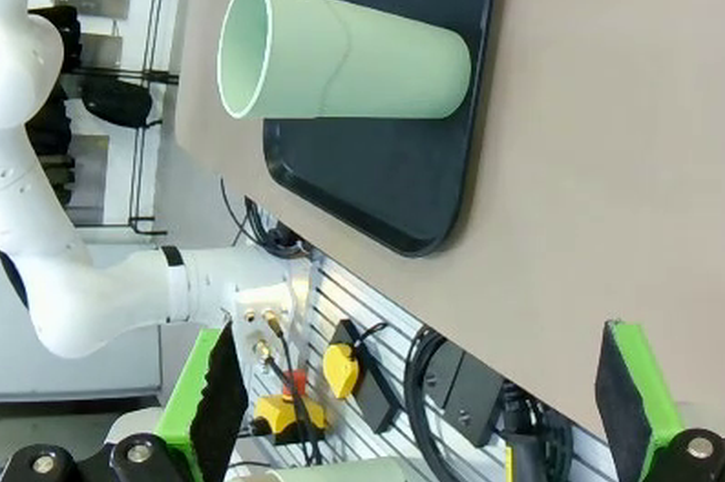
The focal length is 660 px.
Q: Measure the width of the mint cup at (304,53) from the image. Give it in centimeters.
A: Approx. 7.2 centimeters
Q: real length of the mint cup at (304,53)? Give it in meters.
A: Approx. 0.170 meters
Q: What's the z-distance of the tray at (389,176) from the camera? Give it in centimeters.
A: Approx. 54.5 centimeters
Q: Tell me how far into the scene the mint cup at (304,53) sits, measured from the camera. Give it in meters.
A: Approx. 0.377 meters
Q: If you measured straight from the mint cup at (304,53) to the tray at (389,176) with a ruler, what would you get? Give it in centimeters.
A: Approx. 19.0 centimeters
